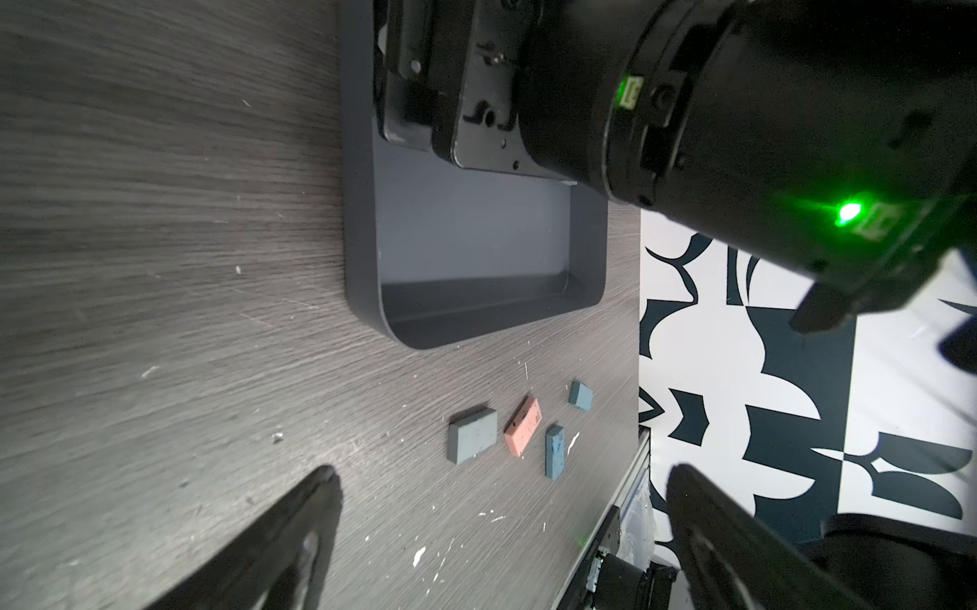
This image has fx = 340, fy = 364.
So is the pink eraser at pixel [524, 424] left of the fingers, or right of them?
Right
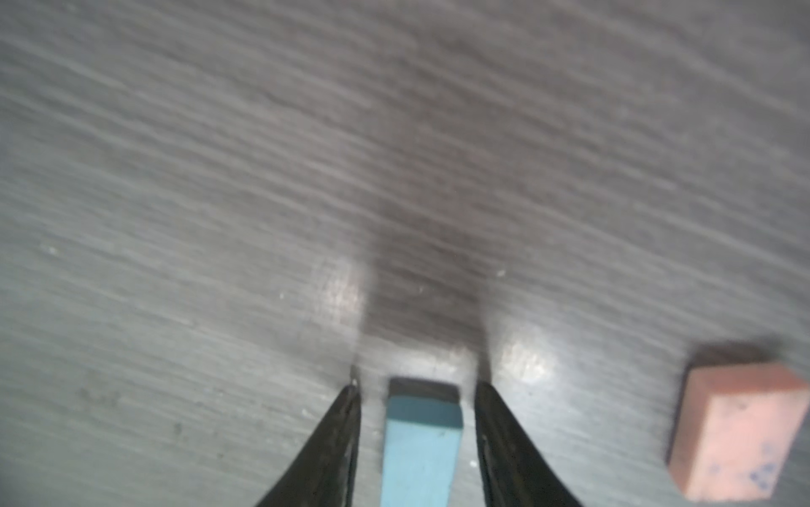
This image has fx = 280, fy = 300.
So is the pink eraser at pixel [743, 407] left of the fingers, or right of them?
Right
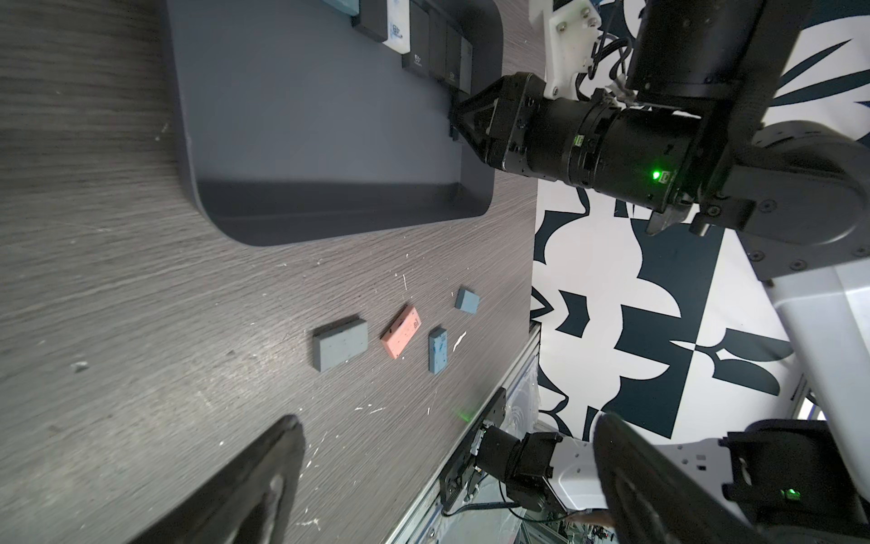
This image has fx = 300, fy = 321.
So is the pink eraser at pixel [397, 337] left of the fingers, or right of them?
Left
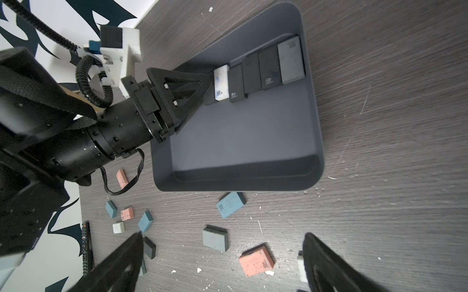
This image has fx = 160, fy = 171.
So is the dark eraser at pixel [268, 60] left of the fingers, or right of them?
Right
